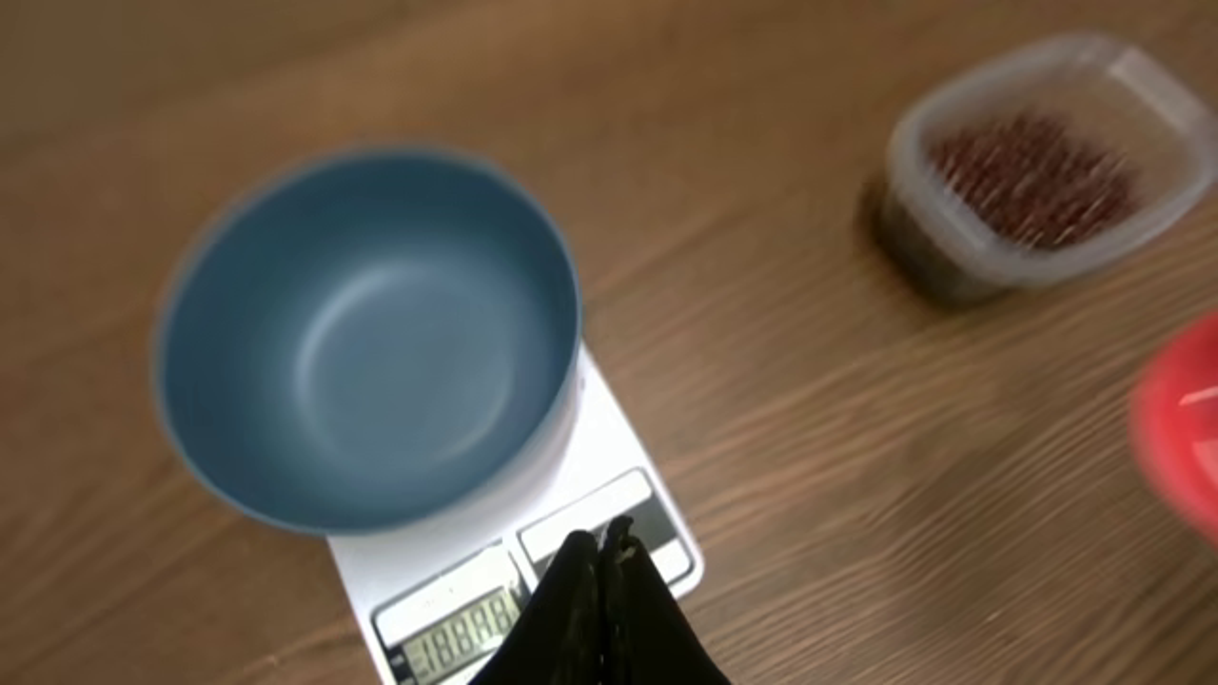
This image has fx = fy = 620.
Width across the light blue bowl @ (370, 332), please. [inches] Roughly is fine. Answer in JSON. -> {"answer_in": 6}
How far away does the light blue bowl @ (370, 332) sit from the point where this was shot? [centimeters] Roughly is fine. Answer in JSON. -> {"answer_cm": 31}
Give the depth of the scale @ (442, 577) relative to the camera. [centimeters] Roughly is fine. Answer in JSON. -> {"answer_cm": 28}
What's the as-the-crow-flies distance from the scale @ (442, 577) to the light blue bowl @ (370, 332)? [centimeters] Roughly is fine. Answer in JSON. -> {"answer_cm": 12}
